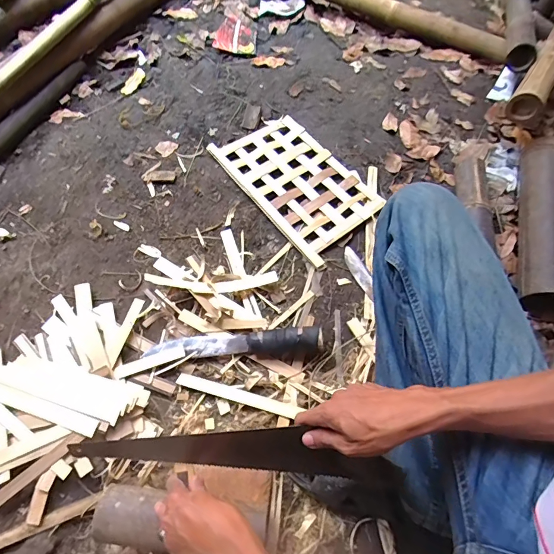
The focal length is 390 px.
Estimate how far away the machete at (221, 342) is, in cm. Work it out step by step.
Endpoints: (151, 348), (323, 347)
Actual size ≈ 30.1 cm
Size in the image = √((323 - 151)² + (348 - 347)²) = 172 px
Distance = focal length × actual size / size in the image = 390 × 30.1 / 172 = 68.2 cm
